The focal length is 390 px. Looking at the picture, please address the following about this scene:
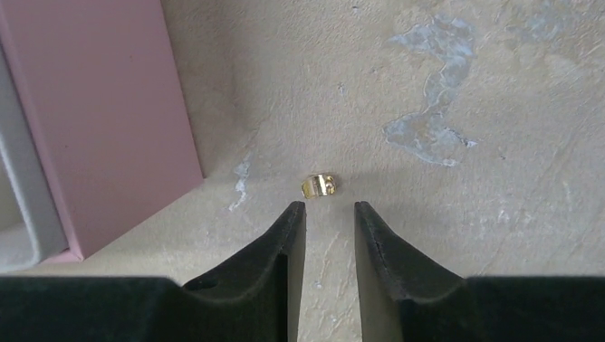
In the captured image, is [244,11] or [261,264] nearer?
[261,264]

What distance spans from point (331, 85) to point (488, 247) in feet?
0.320

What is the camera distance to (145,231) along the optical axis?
0.198m

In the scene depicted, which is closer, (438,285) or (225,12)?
(438,285)

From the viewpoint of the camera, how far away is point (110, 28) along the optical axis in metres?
0.133

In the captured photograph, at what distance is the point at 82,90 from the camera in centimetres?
11.7

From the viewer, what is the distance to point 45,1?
108 millimetres

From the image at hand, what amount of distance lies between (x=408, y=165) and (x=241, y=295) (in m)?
0.118

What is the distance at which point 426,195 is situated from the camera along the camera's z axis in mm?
166

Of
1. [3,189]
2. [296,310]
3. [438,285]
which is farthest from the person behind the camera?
[3,189]

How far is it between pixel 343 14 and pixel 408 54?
0.098 ft

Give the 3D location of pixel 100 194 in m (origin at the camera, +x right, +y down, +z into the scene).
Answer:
(-0.059, 0.007, 0.119)

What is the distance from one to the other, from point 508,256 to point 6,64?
18.5 centimetres

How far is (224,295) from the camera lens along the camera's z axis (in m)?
0.067

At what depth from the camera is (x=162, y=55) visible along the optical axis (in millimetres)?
163

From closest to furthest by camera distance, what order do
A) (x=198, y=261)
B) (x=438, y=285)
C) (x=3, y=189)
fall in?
1. (x=438, y=285)
2. (x=3, y=189)
3. (x=198, y=261)

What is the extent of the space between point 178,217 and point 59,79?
3.76 inches

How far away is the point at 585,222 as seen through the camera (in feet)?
0.509

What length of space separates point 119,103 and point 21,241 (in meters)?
0.049

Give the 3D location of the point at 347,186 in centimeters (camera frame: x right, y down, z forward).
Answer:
(2.0, 0.7, 17.2)

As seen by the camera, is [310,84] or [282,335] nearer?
[282,335]

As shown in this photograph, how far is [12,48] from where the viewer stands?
0.320ft

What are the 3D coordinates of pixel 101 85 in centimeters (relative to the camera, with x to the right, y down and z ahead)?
(-6.1, -2.6, 12.5)
